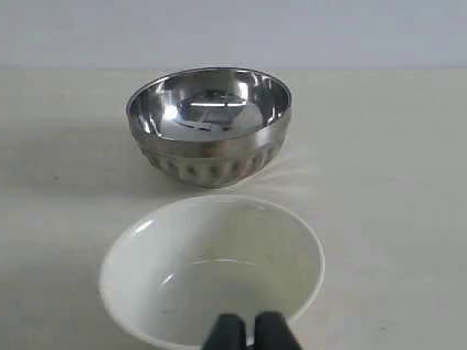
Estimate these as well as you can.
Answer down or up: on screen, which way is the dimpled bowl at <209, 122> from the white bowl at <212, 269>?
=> Up
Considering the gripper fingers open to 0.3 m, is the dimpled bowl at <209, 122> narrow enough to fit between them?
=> Yes
